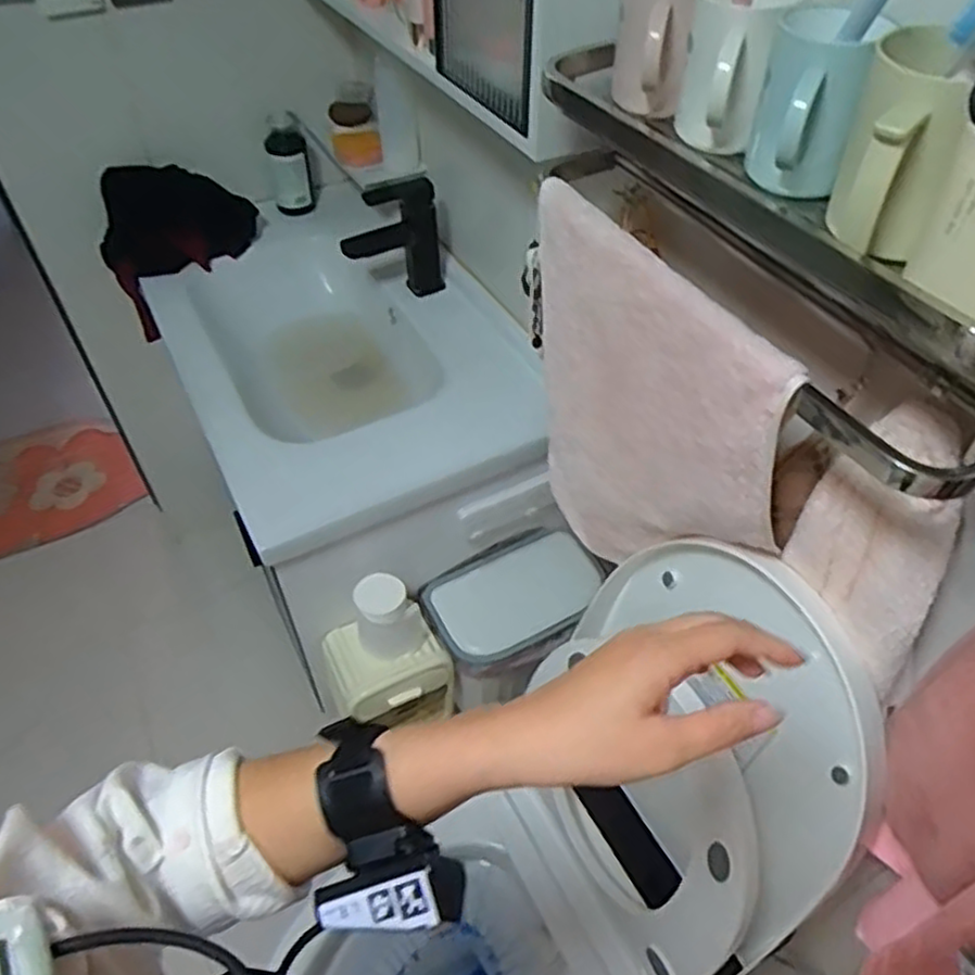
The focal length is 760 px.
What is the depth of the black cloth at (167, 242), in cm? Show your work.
Endpoints: (150, 165), (150, 343)
Actual size ≈ 28.7 cm
Apparent size = 343 − 165 = 178 px
Depth = focal length × actual size / apparent size = 760 × 28.7 / 178 = 122.5 cm
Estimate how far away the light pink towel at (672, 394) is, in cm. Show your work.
Endpoints: (609, 217), (609, 561)
Actual size ≈ 32.7 cm
Apparent size = 561 − 217 = 344 px
Depth = focal length × actual size / apparent size = 760 × 32.7 / 344 = 72.2 cm
